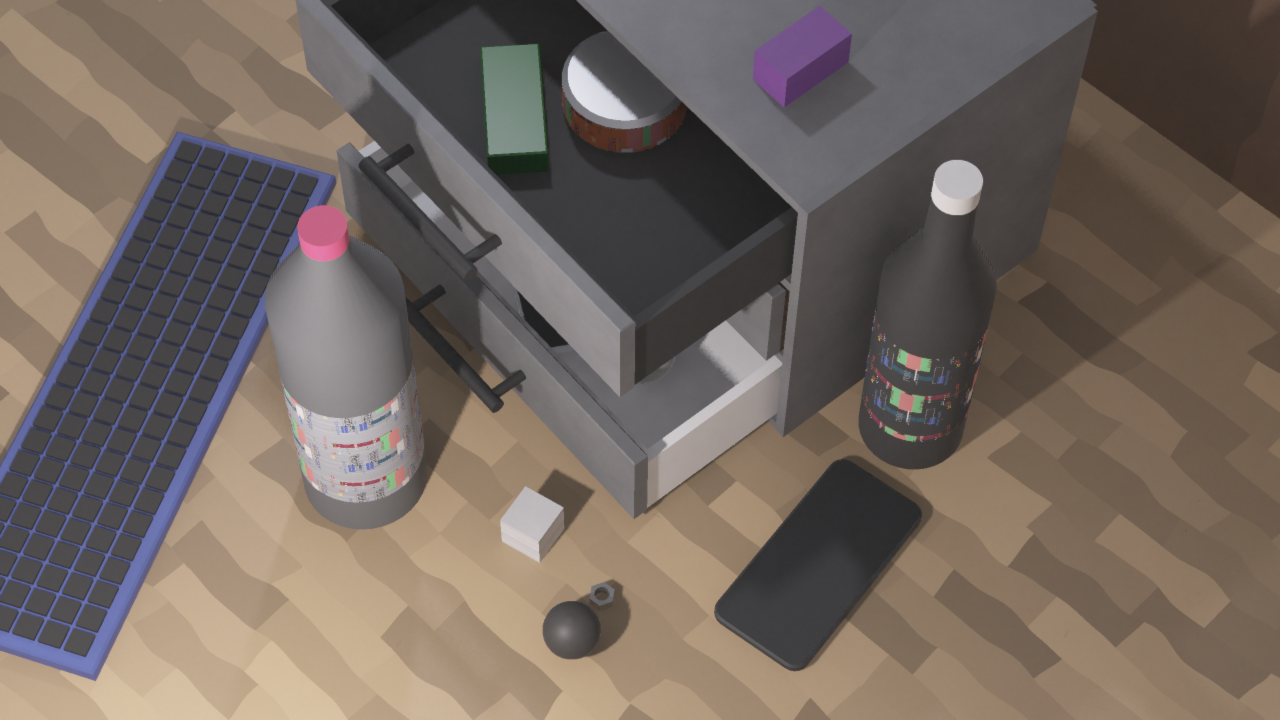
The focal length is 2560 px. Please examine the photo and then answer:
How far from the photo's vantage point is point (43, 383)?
1.84 meters

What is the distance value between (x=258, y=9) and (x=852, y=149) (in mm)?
619

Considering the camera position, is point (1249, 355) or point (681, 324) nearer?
point (681, 324)

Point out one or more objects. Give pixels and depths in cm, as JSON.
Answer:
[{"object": "can", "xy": [617, 98], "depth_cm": 170.4}, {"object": "phone", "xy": [818, 564], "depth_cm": 177.0}]

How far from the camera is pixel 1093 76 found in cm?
212.3

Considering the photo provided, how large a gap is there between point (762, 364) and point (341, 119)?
0.39 metres

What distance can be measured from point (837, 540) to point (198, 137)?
0.58 meters

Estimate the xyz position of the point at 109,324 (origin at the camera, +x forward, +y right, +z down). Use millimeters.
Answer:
(1860, -386, -26)

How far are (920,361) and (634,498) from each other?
0.725 feet

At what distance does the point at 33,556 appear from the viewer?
1.76 m

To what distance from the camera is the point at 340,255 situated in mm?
1556

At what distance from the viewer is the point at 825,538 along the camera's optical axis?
1.78 m

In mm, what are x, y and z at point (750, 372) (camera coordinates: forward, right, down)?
(1846, 80, 9)

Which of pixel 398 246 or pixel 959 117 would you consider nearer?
pixel 959 117

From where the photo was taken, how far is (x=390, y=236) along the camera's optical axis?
186.5 cm

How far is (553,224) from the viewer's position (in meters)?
1.69

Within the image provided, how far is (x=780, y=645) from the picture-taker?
1.74 m

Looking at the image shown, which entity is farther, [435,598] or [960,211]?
[435,598]
